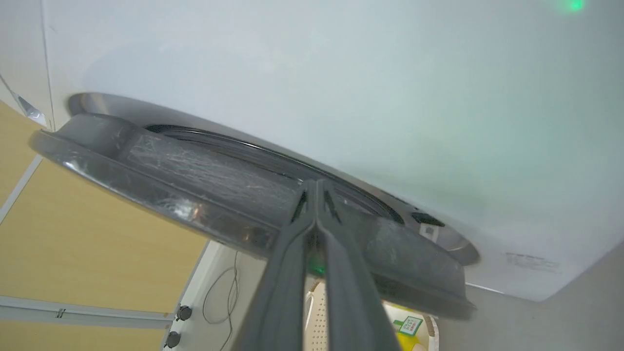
Prompt: Depth estimate for the point at (71, 284), please. No need to be exact.
Response: Approx. 30 inches

Prompt: I wonder if the point at (183, 315) is further away from the camera than the point at (230, 320).
Response: Yep

Prompt: So how far away from us is the point at (558, 330) in this picture? No need to be exact.
Response: Approx. 16 inches

Prompt: Tell me how far into the scene the point at (68, 328) sits, measured from the camera. No need to be exact.
Response: Approx. 30 inches

